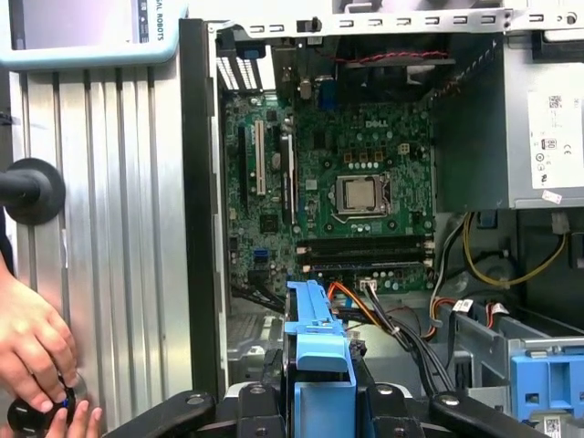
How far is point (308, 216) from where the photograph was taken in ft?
1.409

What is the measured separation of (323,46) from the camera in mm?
295

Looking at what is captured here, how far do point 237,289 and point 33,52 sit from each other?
0.365m

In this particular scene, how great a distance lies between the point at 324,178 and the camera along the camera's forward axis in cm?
43.0

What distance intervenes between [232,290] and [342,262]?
5.13 inches

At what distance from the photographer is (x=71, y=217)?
17.71 inches

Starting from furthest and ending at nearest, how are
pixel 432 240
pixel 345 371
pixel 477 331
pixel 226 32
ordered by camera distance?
pixel 432 240 → pixel 477 331 → pixel 226 32 → pixel 345 371

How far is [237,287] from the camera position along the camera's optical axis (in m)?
0.398

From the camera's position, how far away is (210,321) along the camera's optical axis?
0.274 m

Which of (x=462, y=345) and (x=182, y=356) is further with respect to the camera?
(x=182, y=356)

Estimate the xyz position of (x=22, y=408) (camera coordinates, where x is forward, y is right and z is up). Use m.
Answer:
(0.395, -0.296, -0.204)

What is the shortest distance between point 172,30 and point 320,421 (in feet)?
1.417

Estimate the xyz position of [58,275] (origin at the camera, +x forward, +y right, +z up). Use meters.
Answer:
(0.452, -0.293, -0.064)

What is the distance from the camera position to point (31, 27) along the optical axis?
0.420 metres

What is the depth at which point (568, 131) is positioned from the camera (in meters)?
0.289

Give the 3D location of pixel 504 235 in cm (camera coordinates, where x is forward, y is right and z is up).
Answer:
(44.0, 26.2, -1.4)

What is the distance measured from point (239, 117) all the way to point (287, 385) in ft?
1.174

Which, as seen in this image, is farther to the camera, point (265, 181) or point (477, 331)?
point (265, 181)

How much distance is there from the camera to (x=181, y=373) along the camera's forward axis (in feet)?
1.478

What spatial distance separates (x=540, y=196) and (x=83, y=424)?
0.539 m

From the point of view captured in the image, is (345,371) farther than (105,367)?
No

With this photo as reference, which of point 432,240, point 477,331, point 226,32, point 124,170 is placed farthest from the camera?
point 124,170

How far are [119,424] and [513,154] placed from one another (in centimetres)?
52.8
